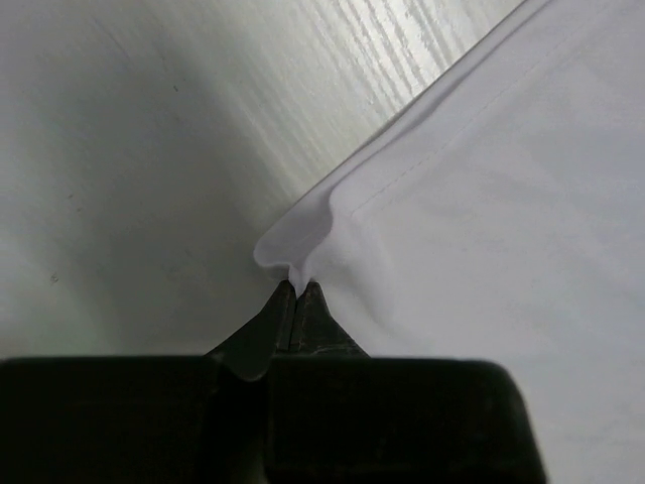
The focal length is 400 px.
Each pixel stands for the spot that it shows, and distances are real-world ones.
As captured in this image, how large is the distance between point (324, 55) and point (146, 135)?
60 mm

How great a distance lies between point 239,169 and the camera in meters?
0.132

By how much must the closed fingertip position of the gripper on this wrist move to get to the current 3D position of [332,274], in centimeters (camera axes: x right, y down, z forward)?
(1.2, -0.5, 0.6)

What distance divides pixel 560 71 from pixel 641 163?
0.054m

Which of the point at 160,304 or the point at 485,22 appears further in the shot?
the point at 160,304

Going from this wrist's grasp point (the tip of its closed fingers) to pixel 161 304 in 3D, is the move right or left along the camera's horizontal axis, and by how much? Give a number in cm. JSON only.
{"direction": "left", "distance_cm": 5.4}

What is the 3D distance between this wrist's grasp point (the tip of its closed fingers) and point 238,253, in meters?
0.027

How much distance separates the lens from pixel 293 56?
11.8cm

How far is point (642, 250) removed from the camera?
168mm

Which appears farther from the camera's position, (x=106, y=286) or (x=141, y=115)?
(x=106, y=286)

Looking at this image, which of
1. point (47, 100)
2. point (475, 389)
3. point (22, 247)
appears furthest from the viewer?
point (22, 247)

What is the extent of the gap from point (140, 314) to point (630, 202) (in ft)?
0.650

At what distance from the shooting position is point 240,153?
0.424 ft

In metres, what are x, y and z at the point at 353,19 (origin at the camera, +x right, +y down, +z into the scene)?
(0.011, -0.066, 0.115)

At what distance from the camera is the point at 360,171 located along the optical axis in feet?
0.450

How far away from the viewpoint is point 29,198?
128mm

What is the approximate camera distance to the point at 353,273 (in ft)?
0.510

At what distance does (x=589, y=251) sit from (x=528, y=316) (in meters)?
0.037

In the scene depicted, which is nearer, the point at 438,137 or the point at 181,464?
the point at 181,464

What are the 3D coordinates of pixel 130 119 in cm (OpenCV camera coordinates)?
(-5.7, -3.9, 12.1)

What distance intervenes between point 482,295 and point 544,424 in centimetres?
10.8

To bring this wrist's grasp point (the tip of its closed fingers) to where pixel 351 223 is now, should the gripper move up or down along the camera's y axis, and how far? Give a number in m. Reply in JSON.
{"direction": "up", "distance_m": 0.025}

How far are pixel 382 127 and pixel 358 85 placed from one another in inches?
0.63

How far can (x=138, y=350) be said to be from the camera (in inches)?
6.37

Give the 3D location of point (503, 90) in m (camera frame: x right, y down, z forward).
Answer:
(0.062, -0.051, 0.130)

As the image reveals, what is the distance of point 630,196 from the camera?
6.06 inches

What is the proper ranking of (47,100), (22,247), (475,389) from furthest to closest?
(22,247) → (47,100) → (475,389)
